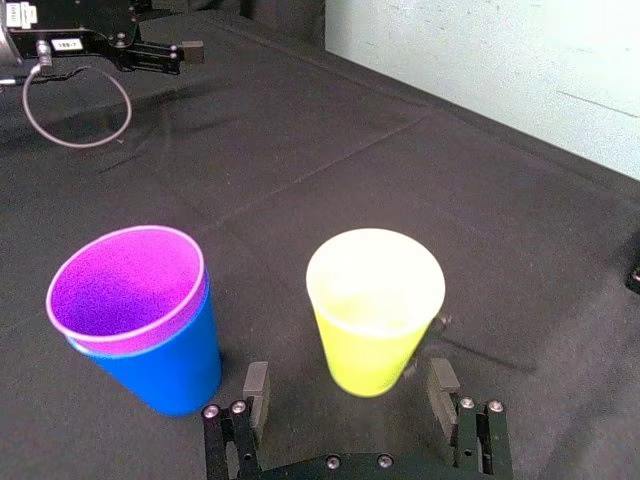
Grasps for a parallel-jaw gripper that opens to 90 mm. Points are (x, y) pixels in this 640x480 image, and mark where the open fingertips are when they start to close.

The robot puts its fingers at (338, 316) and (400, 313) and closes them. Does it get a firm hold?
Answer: No

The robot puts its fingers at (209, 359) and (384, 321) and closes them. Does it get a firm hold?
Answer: No

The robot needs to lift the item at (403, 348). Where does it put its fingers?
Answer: [[288, 301], [454, 329]]

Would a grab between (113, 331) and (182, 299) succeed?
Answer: No

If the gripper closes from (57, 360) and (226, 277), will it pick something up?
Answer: Yes

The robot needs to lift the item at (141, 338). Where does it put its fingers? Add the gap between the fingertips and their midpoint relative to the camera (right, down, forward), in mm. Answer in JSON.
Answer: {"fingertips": [[54, 366], [230, 275]], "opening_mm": 86, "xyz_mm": [-83, 34, 188]}

